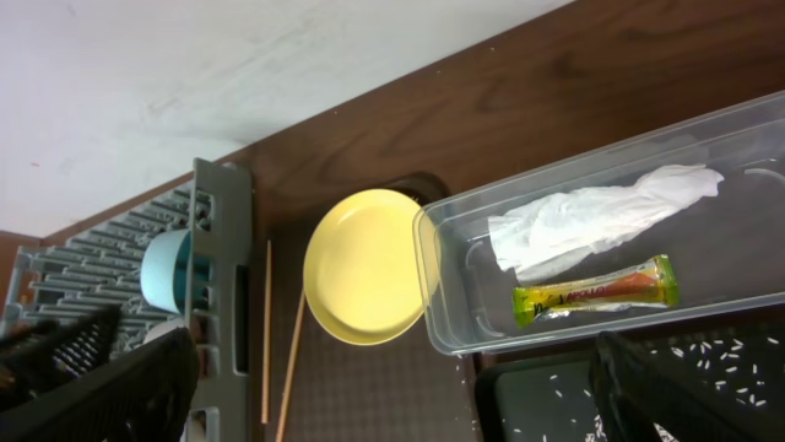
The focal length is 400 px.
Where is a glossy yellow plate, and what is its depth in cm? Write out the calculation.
Location: (361, 281)
Endpoints: (359, 193), (365, 344)
Size in pixels = √((365 − 359)² + (344 − 193)²) = 151 px
Real size ≈ 18.8 cm
Depth = focal length × real size ÷ size in pixels = 400 × 18.8 ÷ 151 = 49.8 cm
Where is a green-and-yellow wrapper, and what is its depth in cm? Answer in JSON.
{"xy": [639, 286], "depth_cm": 33.9}
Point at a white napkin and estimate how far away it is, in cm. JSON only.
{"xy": [573, 225], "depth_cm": 36.9}
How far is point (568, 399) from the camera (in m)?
0.359
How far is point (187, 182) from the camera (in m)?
0.715
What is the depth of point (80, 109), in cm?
54.7
